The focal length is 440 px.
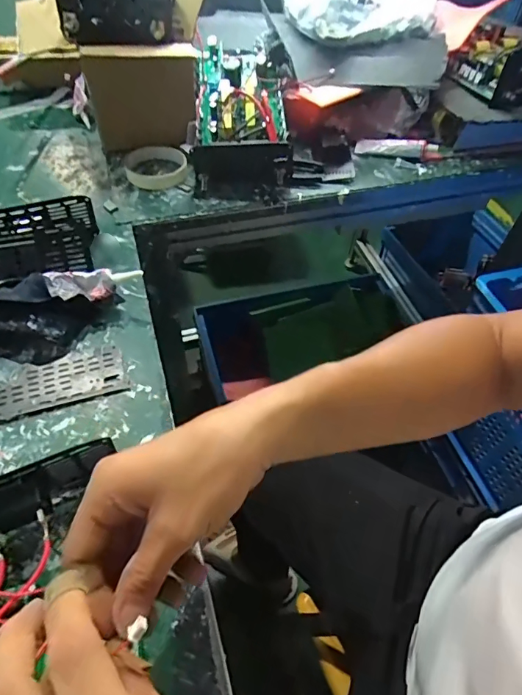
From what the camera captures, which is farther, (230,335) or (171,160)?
(230,335)

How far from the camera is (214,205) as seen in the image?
583 millimetres

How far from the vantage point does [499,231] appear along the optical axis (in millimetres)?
1409

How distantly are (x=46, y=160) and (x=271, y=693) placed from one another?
1.000 metres

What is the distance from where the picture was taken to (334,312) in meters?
1.117

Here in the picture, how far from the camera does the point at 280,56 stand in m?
0.627

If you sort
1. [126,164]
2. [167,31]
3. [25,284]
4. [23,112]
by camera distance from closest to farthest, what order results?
1. [25,284]
2. [167,31]
3. [126,164]
4. [23,112]

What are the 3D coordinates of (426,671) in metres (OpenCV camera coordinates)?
(0.135, 0.264, 0.357)

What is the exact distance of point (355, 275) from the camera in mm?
1589

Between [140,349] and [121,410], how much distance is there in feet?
0.230

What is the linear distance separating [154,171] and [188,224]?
12.5cm

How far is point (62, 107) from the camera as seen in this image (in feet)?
2.362

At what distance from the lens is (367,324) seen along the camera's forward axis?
3.642 ft

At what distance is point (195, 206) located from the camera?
57.6 centimetres

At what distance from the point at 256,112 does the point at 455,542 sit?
0.567 metres

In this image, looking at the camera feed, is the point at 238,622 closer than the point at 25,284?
No

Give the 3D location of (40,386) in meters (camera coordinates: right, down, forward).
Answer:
(-0.201, 0.035, 0.399)

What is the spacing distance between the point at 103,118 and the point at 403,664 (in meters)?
0.723

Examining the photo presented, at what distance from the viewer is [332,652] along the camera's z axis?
1.734 feet

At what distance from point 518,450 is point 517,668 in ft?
1.695

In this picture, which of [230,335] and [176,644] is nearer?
[176,644]

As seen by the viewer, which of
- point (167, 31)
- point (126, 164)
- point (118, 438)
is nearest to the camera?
point (118, 438)

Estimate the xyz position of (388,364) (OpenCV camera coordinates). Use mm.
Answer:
(90, 12, 309)
